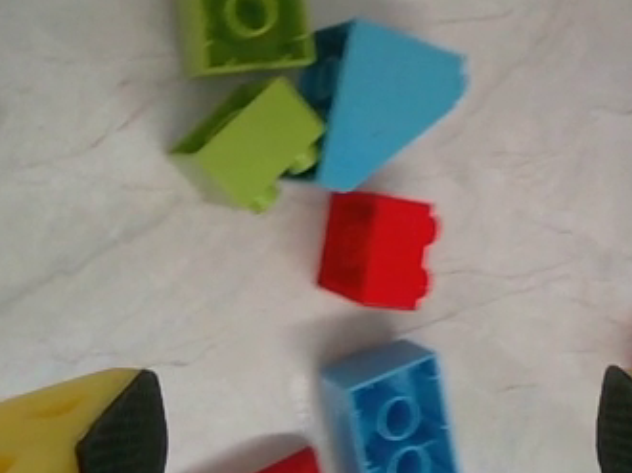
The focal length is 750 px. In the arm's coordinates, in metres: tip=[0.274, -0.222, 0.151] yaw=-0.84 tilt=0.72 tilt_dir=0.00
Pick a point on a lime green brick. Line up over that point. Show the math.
Lime green brick: at (261, 136)
Going straight down, the gripper lands at: (138, 277)
Offset right in the image ≈ 0.023 m
Offset up in the image ≈ 0.038 m
Image right, in the arm's axes = (cos(yaw), sin(yaw)) = (cos(-0.84), sin(-0.84)) = (0.667, -0.745)
Image up, in the arm's axes = (-sin(yaw), cos(yaw)) = (0.745, 0.667)
Move = offset right × image right + offset up × image up = 0.023 × (0.667, -0.745) + 0.038 × (0.745, 0.667) = (0.044, 0.008) m
Target = tip + move = (0.274, -0.222) + (0.044, 0.008) = (0.318, -0.214) m
Distance to move = √(0.044² + 0.008²) = 0.045 m
Lined up before moving (within 0.02 m)? 0.045 ≥ 0.02, so no
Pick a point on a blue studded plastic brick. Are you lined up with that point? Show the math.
Blue studded plastic brick: at (380, 391)
Going straight down, the gripper lands at: (138, 277)
Offset right in the image ≈ 0.066 m
Offset up in the image ≈ -0.037 m
Image right, in the arm's axes = (cos(yaw), sin(yaw)) = (cos(-0.84), sin(-0.84)) = (0.667, -0.745)
Image up, in the arm's axes = (-sin(yaw), cos(yaw)) = (0.745, 0.667)
Move = offset right × image right + offset up × image up = 0.066 × (0.667, -0.745) + (-0.037) × (0.745, 0.667) = (0.016, -0.074) m
Target = tip + move = (0.274, -0.222) + (0.016, -0.074) = (0.290, -0.296) m
Distance to move = √(0.016² + (-0.074)²) = 0.076 m
Lined up (within 0.02 m)? 0.076 ≥ 0.02, so no
